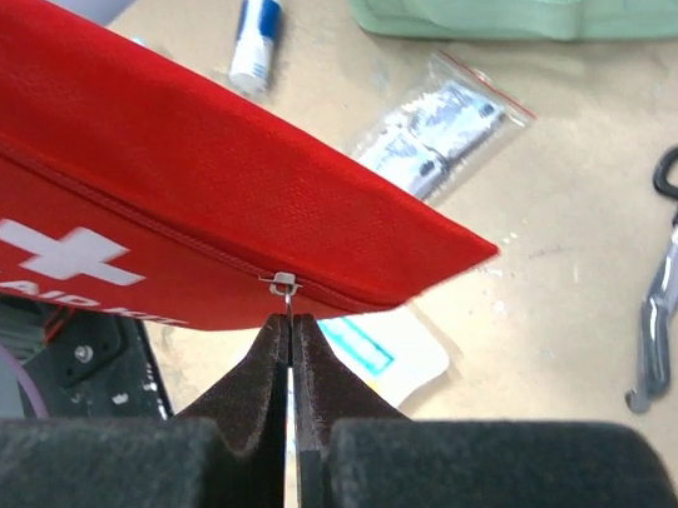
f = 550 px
how far away is the spot at pixel (203, 143) from the camera in this shot
I need it in centimeters.
10.2 cm
Would the spot at pixel (3, 133) be farther from the viewpoint than the spot at pixel (396, 43)?
No
The spot at pixel (237, 272) — depth (centimeters)?
13.6 cm
closer one? the spot at pixel (167, 45) / the spot at pixel (43, 125)
The spot at pixel (43, 125)
Depth estimate for the spot at pixel (276, 402), please. I need it in centimeters.
8.6 cm
Please give distance of the spot at pixel (43, 125) from the spot at pixel (203, 143). I need it in centimeters.
2.8 cm
How distant is the spot at pixel (3, 133) from the spot at pixel (396, 43) (centimeters)?
36.6 cm
